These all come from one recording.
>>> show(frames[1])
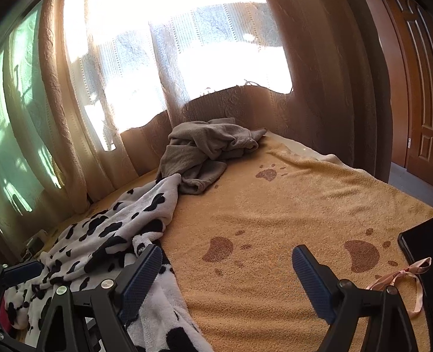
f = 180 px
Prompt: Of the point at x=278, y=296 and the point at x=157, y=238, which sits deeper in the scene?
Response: the point at x=157, y=238

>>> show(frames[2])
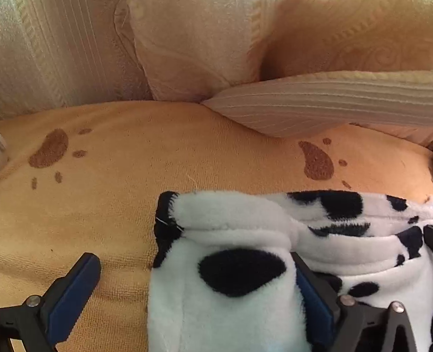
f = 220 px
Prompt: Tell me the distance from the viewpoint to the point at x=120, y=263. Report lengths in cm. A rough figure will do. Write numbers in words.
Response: ten centimetres

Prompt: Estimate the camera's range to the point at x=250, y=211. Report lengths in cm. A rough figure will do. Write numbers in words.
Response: ten centimetres

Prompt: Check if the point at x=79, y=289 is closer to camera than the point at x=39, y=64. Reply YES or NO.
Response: YES

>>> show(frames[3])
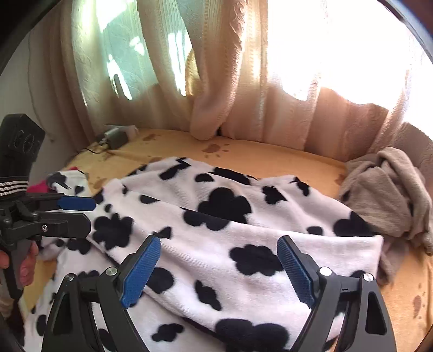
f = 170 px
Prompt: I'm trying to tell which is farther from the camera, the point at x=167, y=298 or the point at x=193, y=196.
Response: the point at x=193, y=196

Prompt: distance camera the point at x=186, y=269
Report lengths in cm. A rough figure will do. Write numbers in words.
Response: sixteen centimetres

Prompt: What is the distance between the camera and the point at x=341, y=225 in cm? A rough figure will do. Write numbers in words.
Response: eighteen centimetres

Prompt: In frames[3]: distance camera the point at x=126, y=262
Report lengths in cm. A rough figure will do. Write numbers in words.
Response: eight centimetres

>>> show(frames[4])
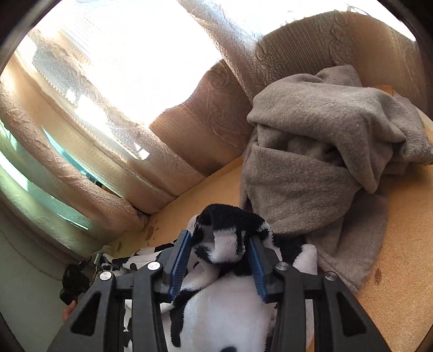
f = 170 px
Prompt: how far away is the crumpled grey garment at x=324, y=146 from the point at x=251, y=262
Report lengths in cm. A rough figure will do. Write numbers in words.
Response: ten centimetres

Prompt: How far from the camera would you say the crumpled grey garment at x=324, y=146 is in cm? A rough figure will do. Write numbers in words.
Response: eleven centimetres

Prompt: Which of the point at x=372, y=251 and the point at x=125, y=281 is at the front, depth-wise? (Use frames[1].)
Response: the point at x=125, y=281

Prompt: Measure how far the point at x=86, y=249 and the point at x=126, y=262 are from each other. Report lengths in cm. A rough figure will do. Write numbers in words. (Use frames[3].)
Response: twenty centimetres

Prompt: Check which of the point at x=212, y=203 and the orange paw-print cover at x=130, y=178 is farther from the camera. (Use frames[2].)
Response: the orange paw-print cover at x=130, y=178

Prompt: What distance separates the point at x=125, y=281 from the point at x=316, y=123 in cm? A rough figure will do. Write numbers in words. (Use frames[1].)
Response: seventy-two centimetres

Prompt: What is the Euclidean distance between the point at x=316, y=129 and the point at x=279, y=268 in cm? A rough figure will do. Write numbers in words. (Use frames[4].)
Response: ten centimetres

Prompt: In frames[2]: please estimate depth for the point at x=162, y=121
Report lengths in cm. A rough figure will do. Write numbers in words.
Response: fifteen centimetres

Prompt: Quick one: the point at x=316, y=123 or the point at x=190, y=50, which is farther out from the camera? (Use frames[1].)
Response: the point at x=316, y=123

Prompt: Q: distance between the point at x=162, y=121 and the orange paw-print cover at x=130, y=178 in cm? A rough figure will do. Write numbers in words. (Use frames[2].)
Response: five centimetres

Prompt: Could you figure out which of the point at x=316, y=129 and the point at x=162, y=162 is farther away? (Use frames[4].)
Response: the point at x=162, y=162

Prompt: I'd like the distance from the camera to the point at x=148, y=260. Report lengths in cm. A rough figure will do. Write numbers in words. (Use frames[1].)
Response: nine centimetres

